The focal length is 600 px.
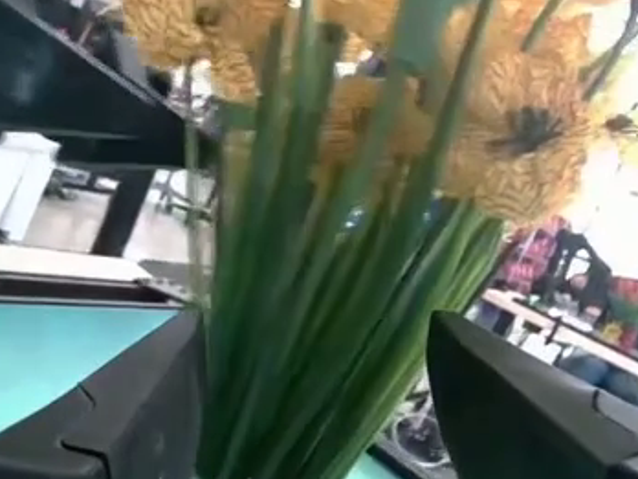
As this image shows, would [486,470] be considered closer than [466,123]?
Yes

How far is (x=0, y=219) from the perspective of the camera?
9.091ft

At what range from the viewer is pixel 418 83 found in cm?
11.2

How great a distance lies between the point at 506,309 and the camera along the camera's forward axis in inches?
114.52

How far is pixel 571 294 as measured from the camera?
3143mm

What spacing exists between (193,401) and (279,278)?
3.4cm

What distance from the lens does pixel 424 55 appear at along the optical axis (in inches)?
4.34

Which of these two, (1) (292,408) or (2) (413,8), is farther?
(1) (292,408)

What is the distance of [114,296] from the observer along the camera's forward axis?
598mm

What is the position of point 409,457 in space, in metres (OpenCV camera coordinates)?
(0.078, 0.191, 0.527)

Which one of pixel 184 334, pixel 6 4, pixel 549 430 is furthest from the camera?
pixel 6 4

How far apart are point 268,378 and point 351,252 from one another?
0.033 meters

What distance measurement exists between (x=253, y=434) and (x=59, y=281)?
47.3cm

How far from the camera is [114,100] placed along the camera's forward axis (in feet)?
0.595

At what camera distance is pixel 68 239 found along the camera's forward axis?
3.081m

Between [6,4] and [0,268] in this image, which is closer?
[6,4]

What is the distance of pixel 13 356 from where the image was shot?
0.401 meters

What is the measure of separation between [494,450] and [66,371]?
1.314ft

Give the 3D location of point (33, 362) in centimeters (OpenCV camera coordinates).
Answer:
(-20.5, 8.8, 40.7)

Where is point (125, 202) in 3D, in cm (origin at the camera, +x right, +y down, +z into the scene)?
(-82.5, -15.5, 245.5)

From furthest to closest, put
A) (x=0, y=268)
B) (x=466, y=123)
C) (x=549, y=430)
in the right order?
(x=0, y=268)
(x=466, y=123)
(x=549, y=430)

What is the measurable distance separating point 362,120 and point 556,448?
0.068 meters
